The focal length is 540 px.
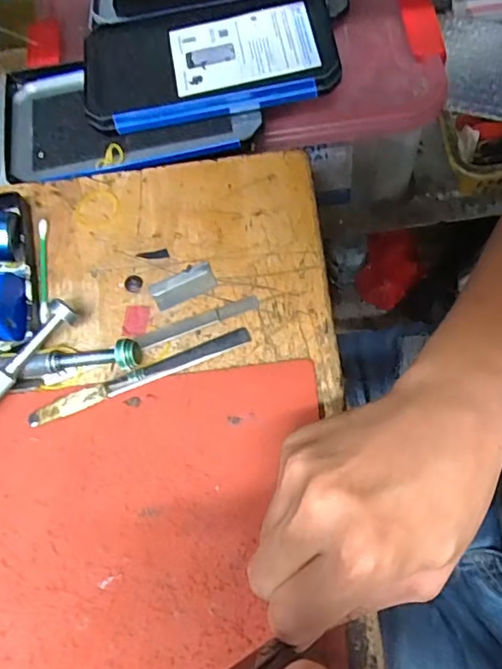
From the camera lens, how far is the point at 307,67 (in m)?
0.374

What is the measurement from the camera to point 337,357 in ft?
1.015

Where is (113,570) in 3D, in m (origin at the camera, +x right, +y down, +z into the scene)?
(-0.070, 0.121, 0.281)

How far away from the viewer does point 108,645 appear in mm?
269

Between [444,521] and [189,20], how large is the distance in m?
0.377

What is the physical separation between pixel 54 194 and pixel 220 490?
222 millimetres

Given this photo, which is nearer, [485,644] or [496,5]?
[485,644]

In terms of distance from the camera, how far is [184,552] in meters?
0.279

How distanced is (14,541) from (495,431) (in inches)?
9.80

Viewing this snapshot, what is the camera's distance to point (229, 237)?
0.347 metres

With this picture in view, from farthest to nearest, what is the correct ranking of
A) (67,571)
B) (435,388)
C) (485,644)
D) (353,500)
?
(485,644) > (67,571) > (435,388) > (353,500)

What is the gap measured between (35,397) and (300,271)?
169mm

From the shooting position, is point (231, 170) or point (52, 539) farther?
point (231, 170)

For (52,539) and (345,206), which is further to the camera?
(345,206)

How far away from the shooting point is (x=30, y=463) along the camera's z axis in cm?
30.7

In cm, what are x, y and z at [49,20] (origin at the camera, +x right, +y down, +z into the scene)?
(-15.4, -24.4, 45.6)

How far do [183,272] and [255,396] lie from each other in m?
0.093

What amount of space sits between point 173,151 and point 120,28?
0.106 metres

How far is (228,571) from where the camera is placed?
0.273 meters

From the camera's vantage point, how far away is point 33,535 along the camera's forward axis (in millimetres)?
294

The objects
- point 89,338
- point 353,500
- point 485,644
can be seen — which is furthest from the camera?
point 485,644

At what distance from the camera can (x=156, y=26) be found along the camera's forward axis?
0.410m

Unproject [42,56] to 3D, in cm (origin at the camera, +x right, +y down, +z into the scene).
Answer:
(-15.7, -21.2, 44.7)
